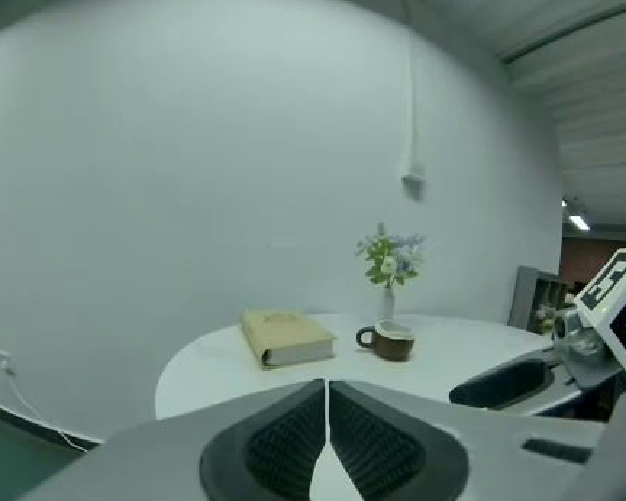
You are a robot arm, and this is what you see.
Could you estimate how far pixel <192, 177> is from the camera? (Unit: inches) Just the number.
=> 24.6
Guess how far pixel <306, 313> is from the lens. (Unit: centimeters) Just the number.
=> 72.5
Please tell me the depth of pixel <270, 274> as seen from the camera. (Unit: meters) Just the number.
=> 0.692
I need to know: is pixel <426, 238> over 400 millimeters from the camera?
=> Yes
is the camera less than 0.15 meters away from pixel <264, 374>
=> No
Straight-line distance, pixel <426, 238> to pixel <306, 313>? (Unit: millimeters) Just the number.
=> 588
